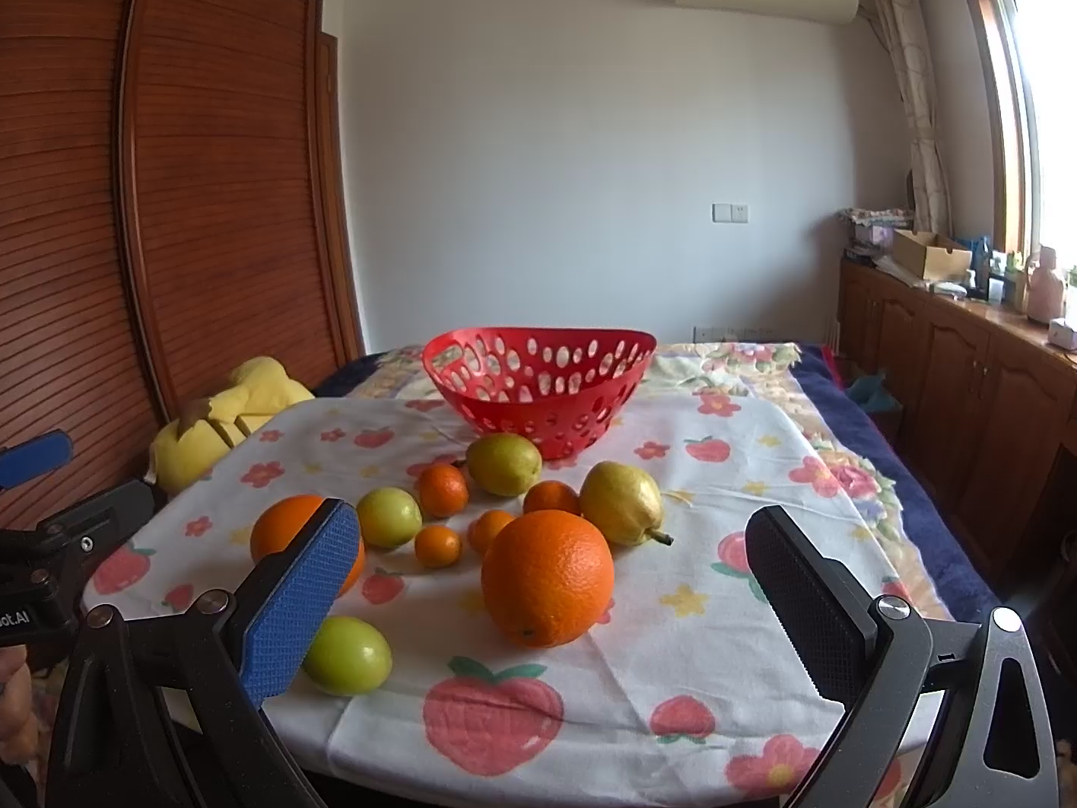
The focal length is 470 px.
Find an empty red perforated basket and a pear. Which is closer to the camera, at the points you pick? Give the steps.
Empty red perforated basket: pixel (543, 379), depth ≈ 58.9 cm
Pear: pixel (623, 502), depth ≈ 31.7 cm
Compare the depths: 31.7 < 58.9
Closer: pear
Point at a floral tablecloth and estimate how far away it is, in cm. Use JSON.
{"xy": [718, 626], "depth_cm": 25.0}
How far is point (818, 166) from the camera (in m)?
1.816
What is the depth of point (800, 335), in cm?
212.7
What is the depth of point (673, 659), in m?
0.232
